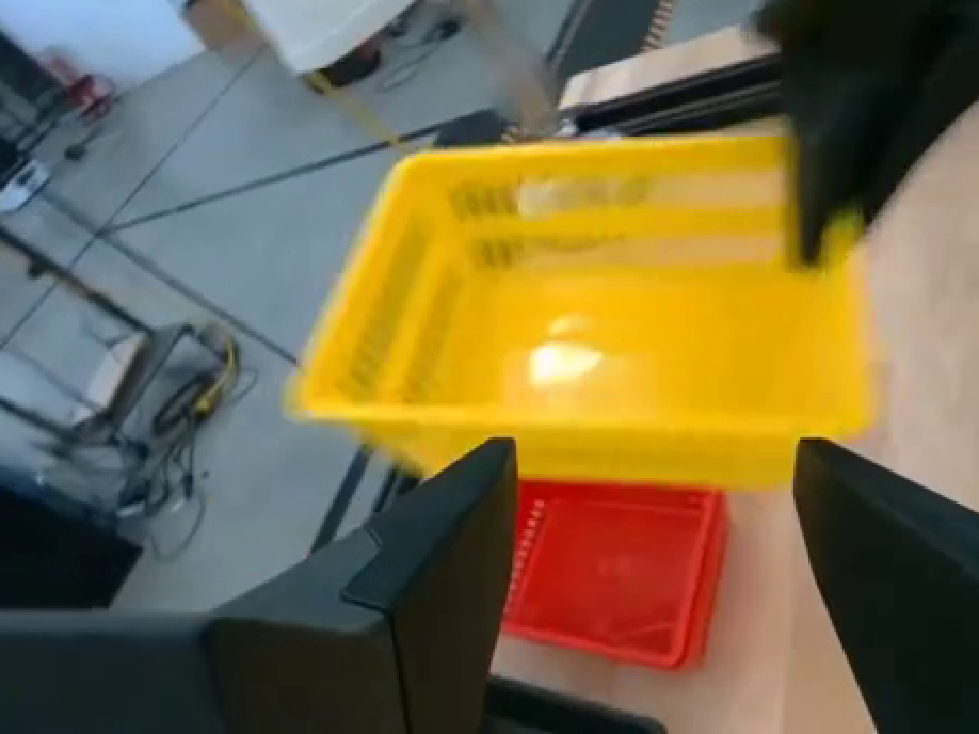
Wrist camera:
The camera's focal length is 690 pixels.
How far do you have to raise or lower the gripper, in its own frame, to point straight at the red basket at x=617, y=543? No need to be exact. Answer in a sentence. You'd move 8 inches down.
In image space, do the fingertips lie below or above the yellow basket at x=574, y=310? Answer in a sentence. The fingertips appear below the yellow basket at x=574, y=310 in the shot.
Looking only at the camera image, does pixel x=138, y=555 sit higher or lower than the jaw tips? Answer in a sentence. Pixel x=138, y=555 is lower in the camera image.
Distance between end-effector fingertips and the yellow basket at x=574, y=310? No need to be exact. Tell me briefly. Close to 7 inches.
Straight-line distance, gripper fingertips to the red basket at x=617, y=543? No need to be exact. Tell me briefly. 13 inches.
